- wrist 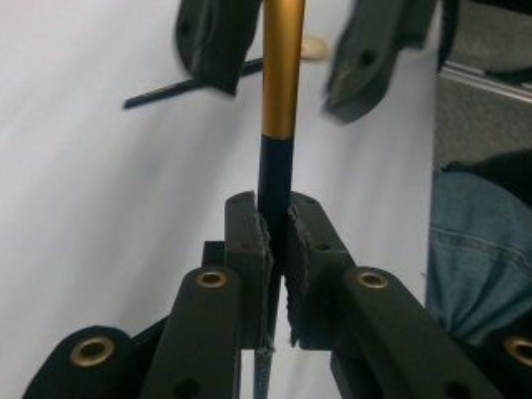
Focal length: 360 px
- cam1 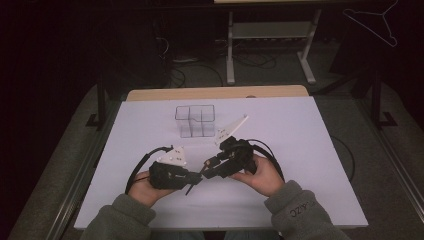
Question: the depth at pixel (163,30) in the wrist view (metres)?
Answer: Around 0.280m

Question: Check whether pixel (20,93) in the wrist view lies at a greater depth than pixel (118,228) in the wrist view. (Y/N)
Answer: Y

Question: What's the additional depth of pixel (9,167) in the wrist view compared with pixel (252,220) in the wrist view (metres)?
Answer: Around 0.116m

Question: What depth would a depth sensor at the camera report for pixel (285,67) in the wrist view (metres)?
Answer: Around 0.080m

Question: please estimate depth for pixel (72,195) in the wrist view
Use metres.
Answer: Around 0.204m

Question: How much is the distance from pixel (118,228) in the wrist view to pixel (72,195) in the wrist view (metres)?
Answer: Around 0.036m

